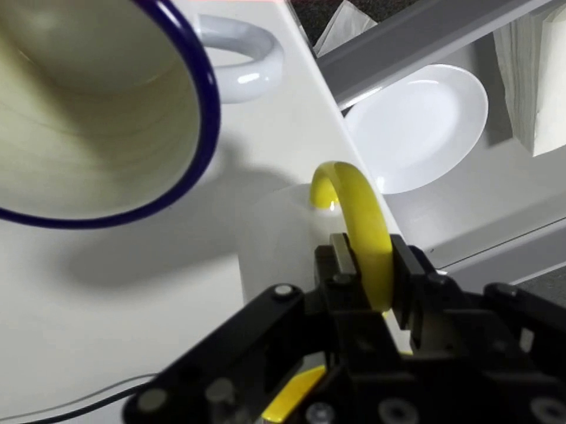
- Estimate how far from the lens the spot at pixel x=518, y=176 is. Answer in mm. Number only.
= 606
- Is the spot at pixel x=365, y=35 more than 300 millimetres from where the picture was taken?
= yes
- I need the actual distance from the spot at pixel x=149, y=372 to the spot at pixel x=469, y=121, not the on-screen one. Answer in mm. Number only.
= 468
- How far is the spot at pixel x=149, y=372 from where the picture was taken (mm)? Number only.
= 428
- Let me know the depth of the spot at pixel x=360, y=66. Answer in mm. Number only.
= 387
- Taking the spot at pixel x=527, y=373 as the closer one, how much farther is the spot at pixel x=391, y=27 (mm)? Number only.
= 313
